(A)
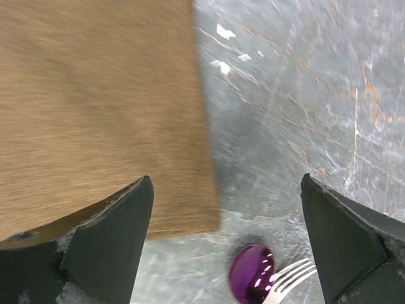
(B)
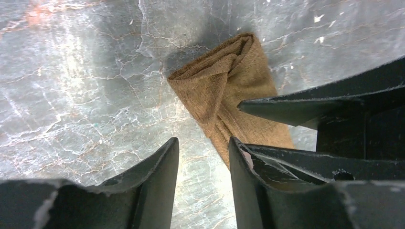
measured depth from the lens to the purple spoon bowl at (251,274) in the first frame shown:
9 inches.
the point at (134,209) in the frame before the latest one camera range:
5 inches.
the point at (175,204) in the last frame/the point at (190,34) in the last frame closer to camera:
The point at (190,34) in the last frame.
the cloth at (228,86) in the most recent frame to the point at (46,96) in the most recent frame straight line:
6 inches.
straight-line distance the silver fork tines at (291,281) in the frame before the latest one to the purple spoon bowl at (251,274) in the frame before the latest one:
2 inches.
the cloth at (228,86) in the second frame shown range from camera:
7 inches.
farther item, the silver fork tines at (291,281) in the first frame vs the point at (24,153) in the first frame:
The silver fork tines at (291,281) in the first frame.
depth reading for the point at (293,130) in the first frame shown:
9 inches.
